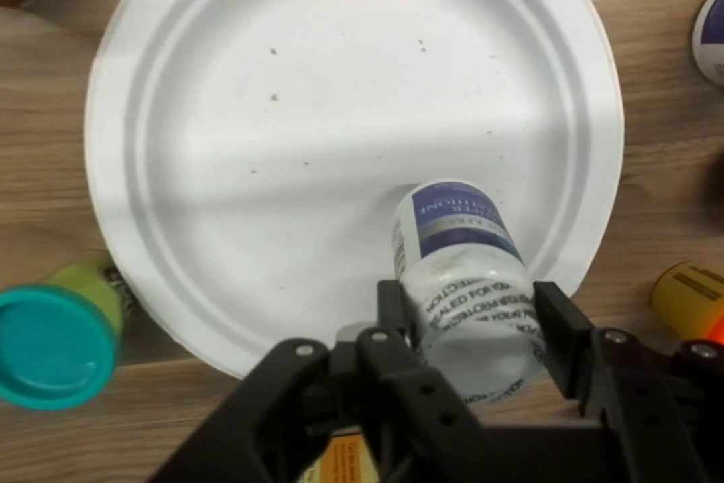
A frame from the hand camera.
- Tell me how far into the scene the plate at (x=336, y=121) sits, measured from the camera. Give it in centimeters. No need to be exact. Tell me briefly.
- The camera is 21 cm from the plate at (x=336, y=121).
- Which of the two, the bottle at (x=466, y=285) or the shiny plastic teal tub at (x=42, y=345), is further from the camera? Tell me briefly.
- My answer is the shiny plastic teal tub.
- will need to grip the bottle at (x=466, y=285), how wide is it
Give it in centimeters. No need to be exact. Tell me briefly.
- Close to 4 cm.
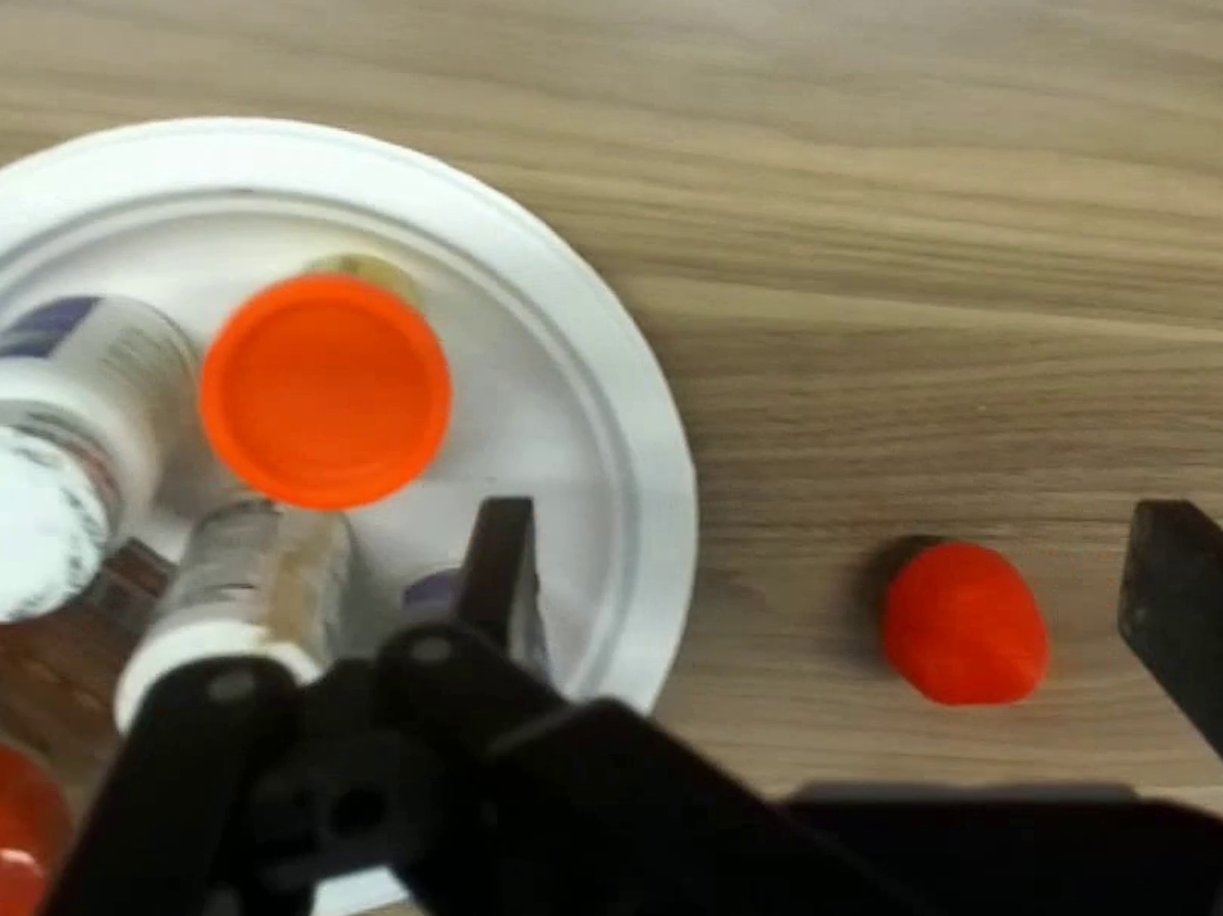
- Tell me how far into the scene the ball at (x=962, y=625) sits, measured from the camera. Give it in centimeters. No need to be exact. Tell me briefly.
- The camera is 29 cm from the ball at (x=962, y=625).
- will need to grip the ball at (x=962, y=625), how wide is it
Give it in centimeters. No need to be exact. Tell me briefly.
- Close to 4 cm.
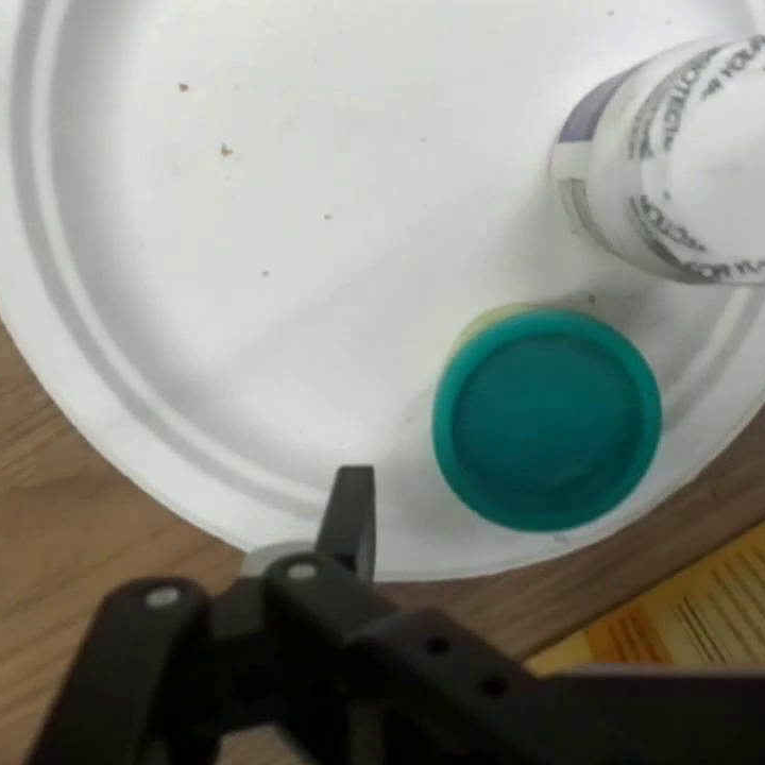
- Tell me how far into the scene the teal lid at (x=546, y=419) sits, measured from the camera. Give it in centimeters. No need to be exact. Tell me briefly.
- The camera is 17 cm from the teal lid at (x=546, y=419).
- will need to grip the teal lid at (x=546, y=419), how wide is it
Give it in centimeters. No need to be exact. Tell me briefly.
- Close to 5 cm.
